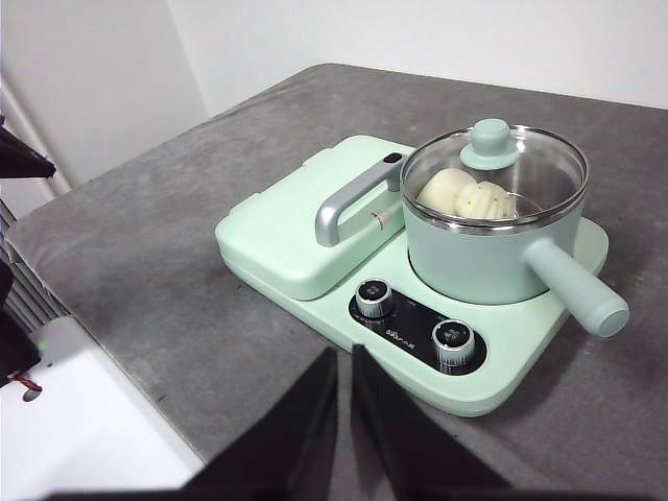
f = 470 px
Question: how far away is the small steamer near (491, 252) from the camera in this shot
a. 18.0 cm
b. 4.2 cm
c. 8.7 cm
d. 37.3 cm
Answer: d.

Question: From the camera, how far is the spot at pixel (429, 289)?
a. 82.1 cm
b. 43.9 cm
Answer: b.

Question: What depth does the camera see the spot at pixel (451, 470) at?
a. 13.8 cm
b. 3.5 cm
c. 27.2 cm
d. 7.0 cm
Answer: d.

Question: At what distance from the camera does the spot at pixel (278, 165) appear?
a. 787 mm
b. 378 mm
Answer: a.

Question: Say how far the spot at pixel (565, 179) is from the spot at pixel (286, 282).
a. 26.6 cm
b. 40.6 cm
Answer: a.

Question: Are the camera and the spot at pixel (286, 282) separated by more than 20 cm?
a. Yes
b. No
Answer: a.

